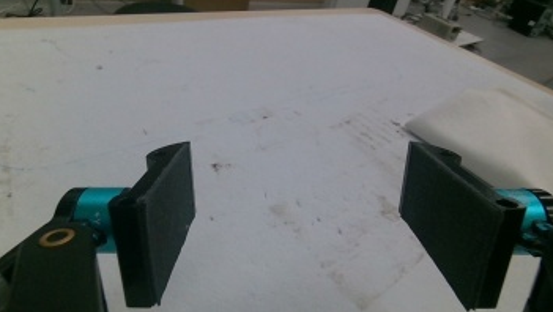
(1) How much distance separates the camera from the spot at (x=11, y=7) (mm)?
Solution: 1470mm
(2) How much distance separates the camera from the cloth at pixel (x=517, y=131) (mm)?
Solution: 297mm
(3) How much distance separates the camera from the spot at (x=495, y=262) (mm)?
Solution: 73mm
